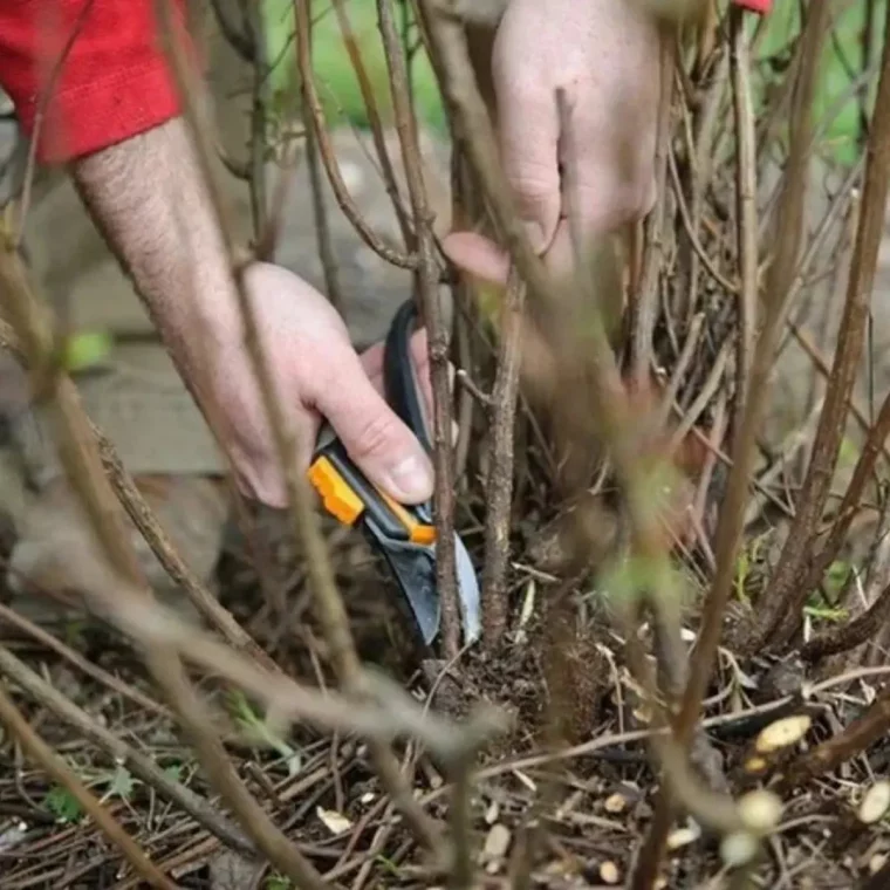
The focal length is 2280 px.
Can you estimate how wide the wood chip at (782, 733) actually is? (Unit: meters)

0.01 meters

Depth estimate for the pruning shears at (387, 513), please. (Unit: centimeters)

107 centimeters

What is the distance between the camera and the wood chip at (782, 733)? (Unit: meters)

0.95 meters

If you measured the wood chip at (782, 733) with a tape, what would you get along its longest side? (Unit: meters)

0.03 meters

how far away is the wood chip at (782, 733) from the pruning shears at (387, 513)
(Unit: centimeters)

23 centimeters

